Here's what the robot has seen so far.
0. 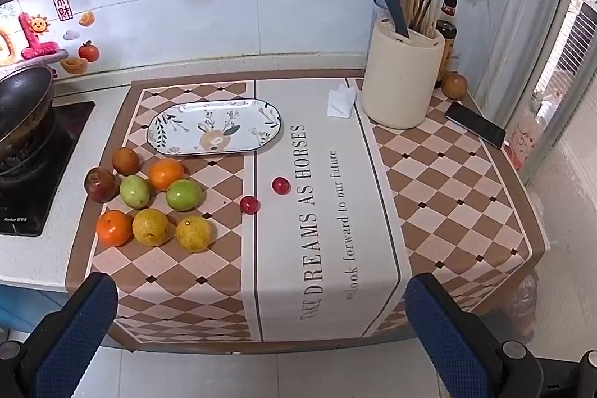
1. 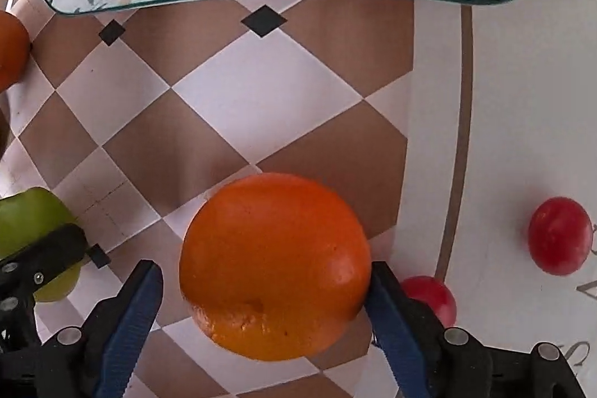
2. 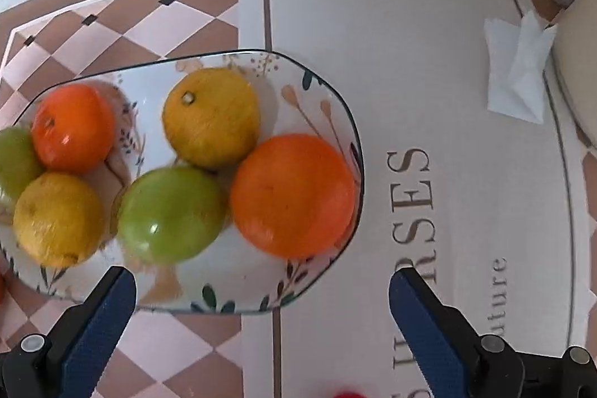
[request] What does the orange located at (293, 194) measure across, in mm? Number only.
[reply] 62
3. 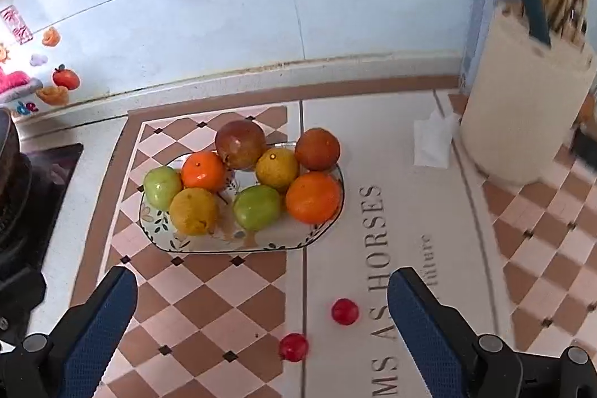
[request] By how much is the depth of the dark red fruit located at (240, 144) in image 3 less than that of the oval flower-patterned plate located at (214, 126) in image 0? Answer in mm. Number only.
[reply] 301
